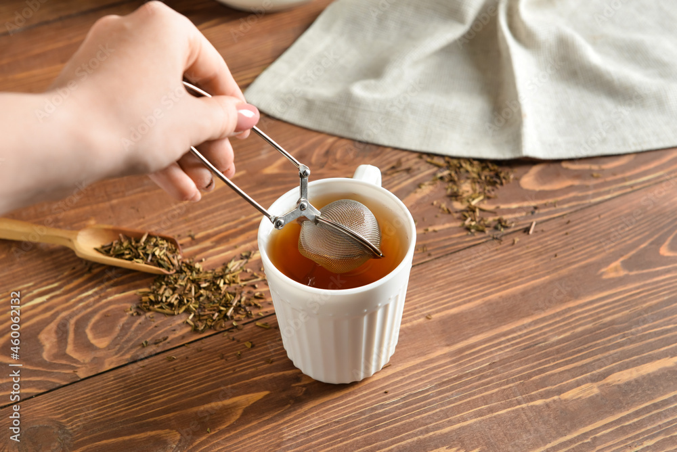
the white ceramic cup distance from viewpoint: 14.7 inches
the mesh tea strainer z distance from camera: 15.4 inches
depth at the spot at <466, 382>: 17.3 inches
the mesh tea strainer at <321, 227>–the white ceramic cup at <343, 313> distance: 1.9 inches
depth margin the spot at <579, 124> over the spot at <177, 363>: 5.2 inches
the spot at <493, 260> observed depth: 19.7 inches
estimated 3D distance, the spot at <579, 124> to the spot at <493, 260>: 6.1 inches
